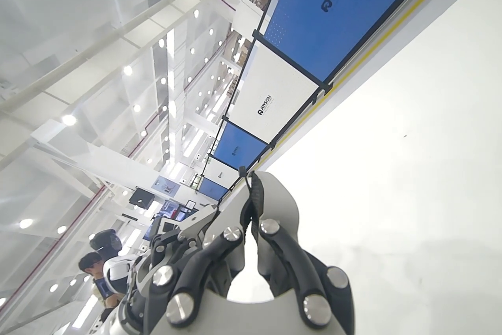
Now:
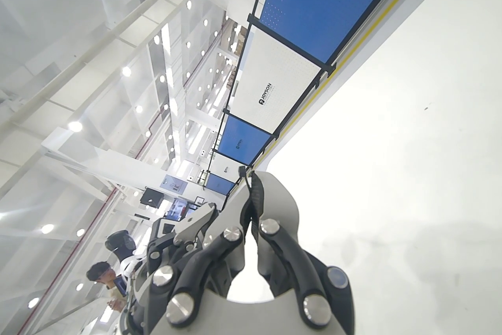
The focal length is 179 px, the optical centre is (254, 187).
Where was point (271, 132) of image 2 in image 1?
[267, 142]
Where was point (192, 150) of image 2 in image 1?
[187, 153]
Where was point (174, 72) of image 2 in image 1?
[176, 75]
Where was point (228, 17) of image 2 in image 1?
[233, 29]
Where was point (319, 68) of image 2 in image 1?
[316, 86]
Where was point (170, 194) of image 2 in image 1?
[162, 195]
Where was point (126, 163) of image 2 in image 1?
[119, 161]
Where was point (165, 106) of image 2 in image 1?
[164, 108]
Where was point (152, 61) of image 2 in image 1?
[155, 63]
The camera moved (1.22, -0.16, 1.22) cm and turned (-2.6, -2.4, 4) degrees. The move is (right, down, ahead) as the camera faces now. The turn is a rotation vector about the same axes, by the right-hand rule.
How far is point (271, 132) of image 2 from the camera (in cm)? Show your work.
Same point in image 1: (267, 142)
Lens distortion: small
Without the rotation = (267, 142) rotated by (2.6, 2.4, -4) degrees = (271, 132)
Disparity in x = 271 - 271 = 0 px, too small to triangulate
Depth: about 321.6 cm
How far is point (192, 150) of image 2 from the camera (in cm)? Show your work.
Same point in image 1: (187, 153)
Lens distortion: small
Without the rotation = (187, 153) rotated by (2.6, 2.4, -4) degrees = (192, 150)
Disparity in x = 192 - 192 = 0 px, too small to triangulate
Depth: about 746.9 cm
